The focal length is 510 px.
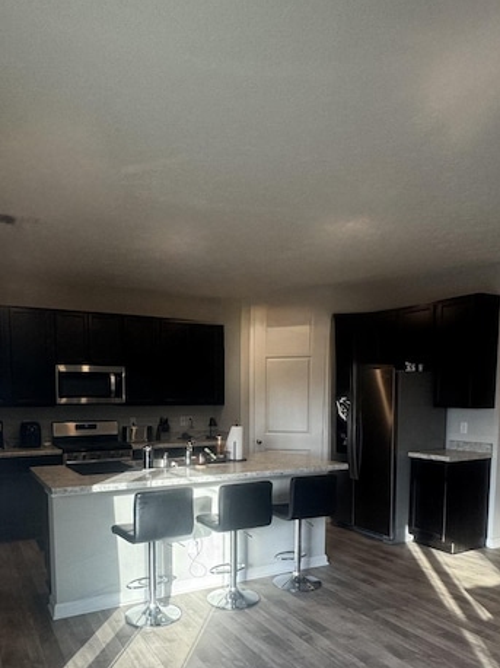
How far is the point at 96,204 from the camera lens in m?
3.47

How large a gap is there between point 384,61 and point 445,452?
400 centimetres

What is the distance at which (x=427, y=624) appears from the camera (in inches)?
122

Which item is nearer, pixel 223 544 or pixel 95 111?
pixel 95 111

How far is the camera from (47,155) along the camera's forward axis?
110 inches

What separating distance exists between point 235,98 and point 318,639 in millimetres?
2908

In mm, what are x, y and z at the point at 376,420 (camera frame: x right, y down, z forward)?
(1321, 958, 5356)

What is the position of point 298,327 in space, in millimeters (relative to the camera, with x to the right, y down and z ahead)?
(589, -5, 6648)

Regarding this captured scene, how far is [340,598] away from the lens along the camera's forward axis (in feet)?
11.5

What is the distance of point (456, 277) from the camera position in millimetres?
5624

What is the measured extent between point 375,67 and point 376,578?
3.55m

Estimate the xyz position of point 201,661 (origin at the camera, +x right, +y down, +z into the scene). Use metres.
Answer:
(-0.27, 1.86, 2.56)

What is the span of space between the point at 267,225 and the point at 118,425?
10.2 feet

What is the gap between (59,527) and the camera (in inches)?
123

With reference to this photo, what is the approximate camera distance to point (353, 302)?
257 inches

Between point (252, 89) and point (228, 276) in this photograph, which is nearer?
point (252, 89)

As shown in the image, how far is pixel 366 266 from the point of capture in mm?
5343

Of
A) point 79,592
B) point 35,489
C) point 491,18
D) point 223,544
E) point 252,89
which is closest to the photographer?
point 491,18

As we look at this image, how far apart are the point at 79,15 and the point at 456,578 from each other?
173 inches

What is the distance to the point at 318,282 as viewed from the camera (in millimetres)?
6079

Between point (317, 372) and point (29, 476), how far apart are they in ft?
11.7

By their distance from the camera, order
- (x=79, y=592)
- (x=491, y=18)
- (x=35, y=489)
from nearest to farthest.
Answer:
(x=491, y=18) < (x=79, y=592) < (x=35, y=489)

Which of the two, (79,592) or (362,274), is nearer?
(79,592)
